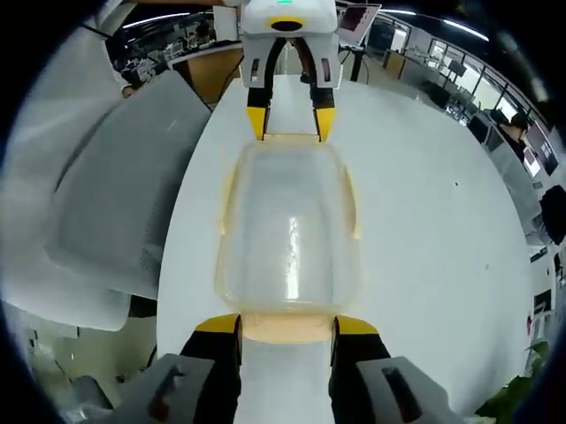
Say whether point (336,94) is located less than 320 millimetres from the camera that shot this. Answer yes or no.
no
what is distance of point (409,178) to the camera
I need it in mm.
297 millimetres from the camera.
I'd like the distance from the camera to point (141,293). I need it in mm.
About 193 millimetres from the camera.
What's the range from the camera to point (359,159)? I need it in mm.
Looks like 309 millimetres.
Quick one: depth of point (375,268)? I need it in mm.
It's 222 millimetres away.
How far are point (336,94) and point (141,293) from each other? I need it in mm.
I get 654 millimetres.
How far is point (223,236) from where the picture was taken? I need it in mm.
Point (223,236) sits about 236 millimetres away.
